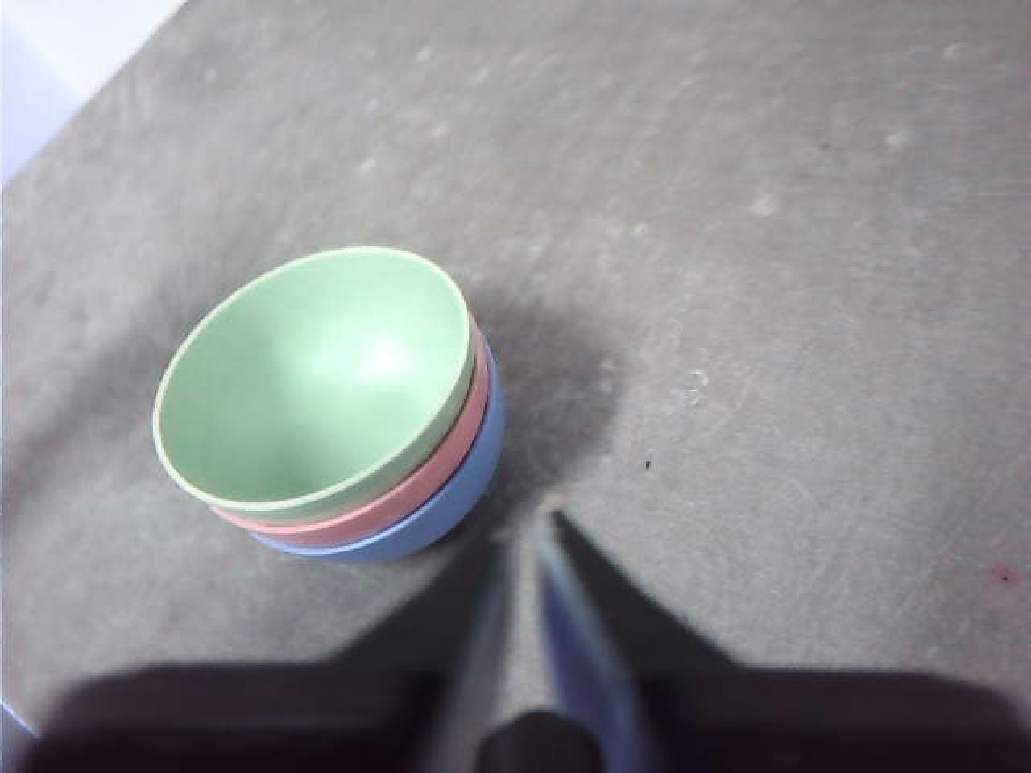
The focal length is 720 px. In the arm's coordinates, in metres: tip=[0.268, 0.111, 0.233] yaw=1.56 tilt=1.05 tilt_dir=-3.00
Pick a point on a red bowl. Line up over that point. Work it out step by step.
Red bowl: at (422, 485)
Going straight down, the gripper lands at: (658, 759)
Error right in the image ≈ -0.081 m
Error up in the image ≈ 0.093 m
Image right, in the arm's axes = (cos(yaw), sin(yaw)) = (cos(1.56), sin(1.56)) = (0.011, 1.000)
Image up, in the arm's axes = (-sin(yaw), cos(yaw)) = (-1.000, 0.011)
Move = error right × image right + error up × image up = -0.081 × (0.011, 1.000) + 0.093 × (-1.000, 0.011) = (-0.094, -0.080) m
Target = tip + move = (0.268, 0.111) + (-0.094, -0.080) = (0.174, 0.031) m
Distance to move = √((-0.094)² + (-0.080)²) = 0.123 m
Lined up already (within 0.02 m)? 0.123 ≥ 0.02, so no
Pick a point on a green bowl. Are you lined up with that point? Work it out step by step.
Green bowl: at (310, 371)
Going straight down, the gripper lands at: (658, 759)
Error right in the image ≈ -0.167 m
Error up in the image ≈ 0.191 m
Image right, in the arm's axes = (cos(yaw), sin(yaw)) = (cos(1.56), sin(1.56)) = (0.011, 1.000)
Image up, in the arm's axes = (-sin(yaw), cos(yaw)) = (-1.000, 0.011)
Move = error right × image right + error up × image up = -0.167 × (0.011, 1.000) + 0.191 × (-1.000, 0.011) = (-0.193, -0.165) m
Target = tip + move = (0.268, 0.111) + (-0.193, -0.165) = (0.075, -0.054) m
Distance to move = √((-0.193)² + (-0.165)²) = 0.254 m
Lined up (within 0.02 m)? 0.254 ≥ 0.02, so no
